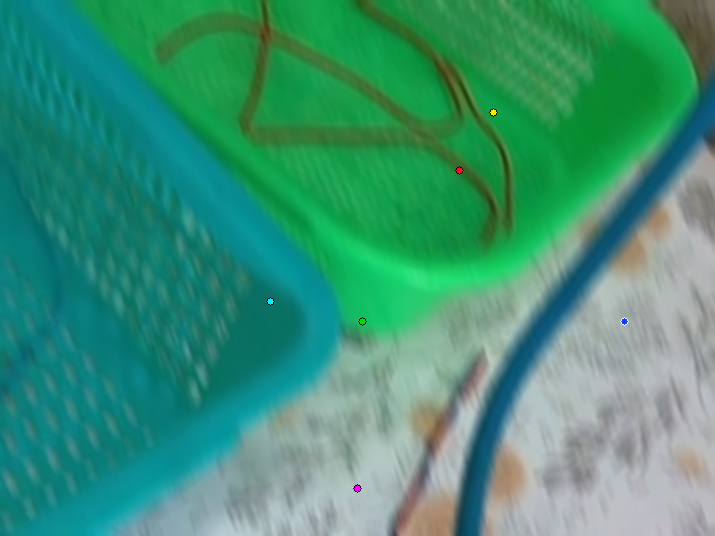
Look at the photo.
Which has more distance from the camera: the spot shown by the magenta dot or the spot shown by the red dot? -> the spot shown by the red dot
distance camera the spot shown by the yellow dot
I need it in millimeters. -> ~574 millimeters
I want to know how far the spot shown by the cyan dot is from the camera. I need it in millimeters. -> ~341 millimeters
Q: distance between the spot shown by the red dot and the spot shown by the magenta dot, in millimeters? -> ~209 millimeters
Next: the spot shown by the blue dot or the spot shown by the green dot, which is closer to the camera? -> the spot shown by the green dot
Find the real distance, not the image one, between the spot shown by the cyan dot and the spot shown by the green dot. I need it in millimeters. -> ~100 millimeters
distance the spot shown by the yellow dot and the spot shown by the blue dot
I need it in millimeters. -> ~154 millimeters
